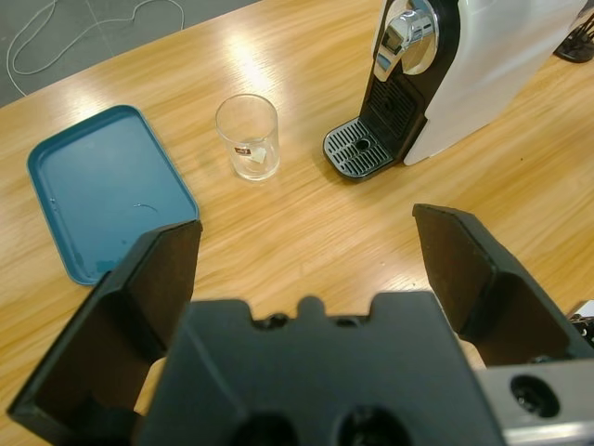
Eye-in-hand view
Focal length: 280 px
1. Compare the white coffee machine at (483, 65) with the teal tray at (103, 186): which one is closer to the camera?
The white coffee machine.
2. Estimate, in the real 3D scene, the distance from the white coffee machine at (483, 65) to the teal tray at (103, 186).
About 18.3 inches.
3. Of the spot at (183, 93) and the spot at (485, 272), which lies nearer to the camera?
The spot at (485, 272).
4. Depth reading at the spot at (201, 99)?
About 16.8 inches.
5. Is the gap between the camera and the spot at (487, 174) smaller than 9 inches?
No.
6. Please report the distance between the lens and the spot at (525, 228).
About 14.7 inches.
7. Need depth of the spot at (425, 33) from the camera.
About 9.0 inches.
